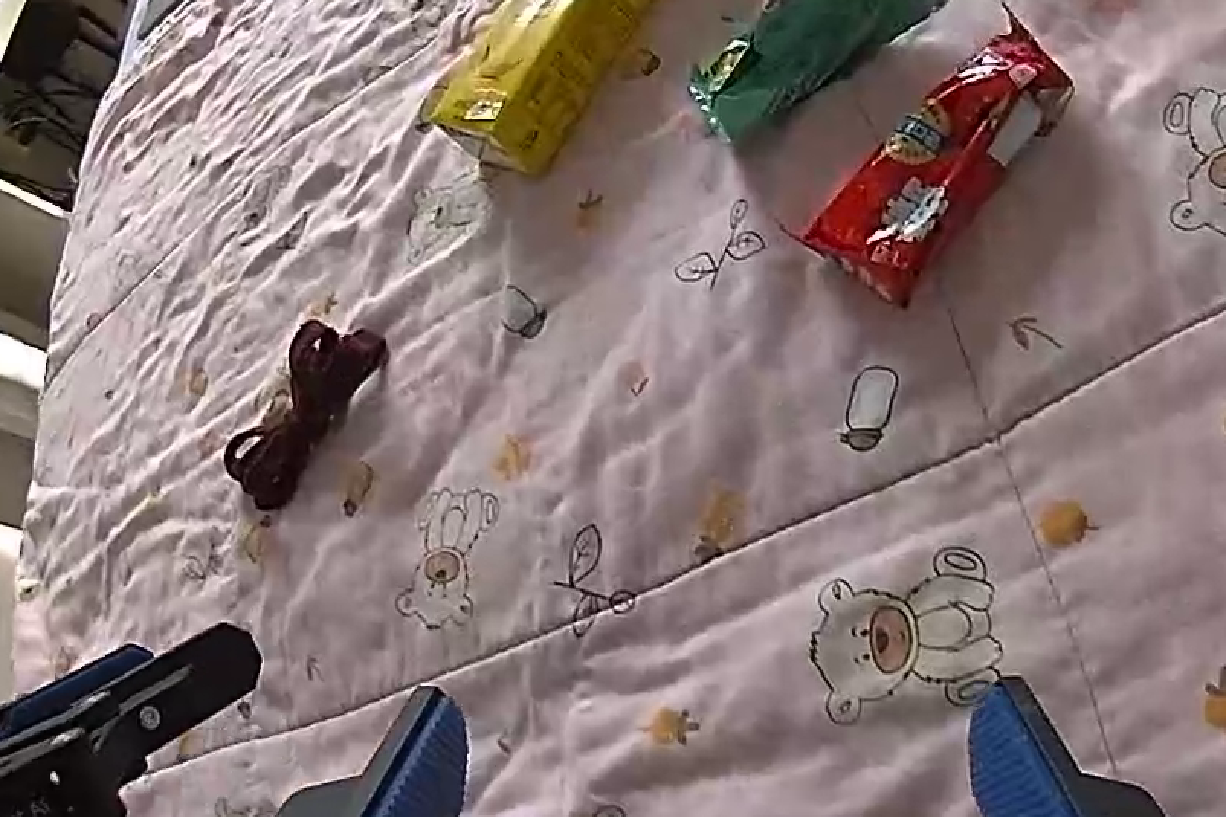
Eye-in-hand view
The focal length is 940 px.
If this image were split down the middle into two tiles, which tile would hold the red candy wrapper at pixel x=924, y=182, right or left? right
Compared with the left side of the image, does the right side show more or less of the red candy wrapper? more
